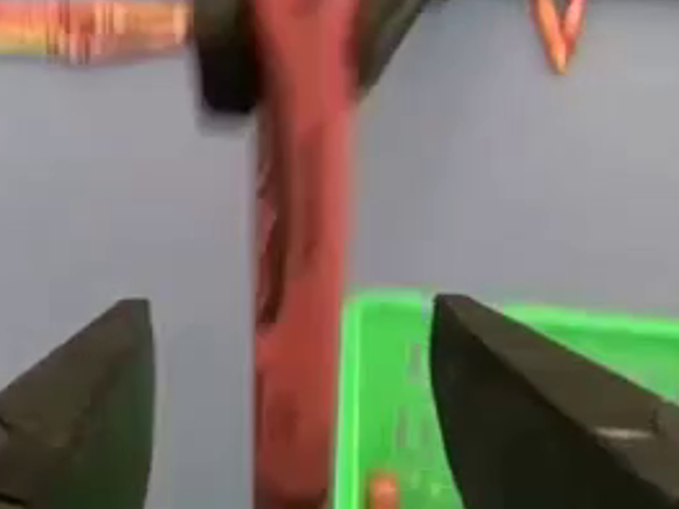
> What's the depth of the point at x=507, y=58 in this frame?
47.2 cm
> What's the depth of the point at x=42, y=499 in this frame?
5.9 cm
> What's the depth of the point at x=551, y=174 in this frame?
39.2 cm
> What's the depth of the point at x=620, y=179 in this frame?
39.4 cm
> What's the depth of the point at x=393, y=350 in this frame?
23.5 cm
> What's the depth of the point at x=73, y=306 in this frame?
29.8 cm
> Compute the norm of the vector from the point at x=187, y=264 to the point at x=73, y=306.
4.6 cm
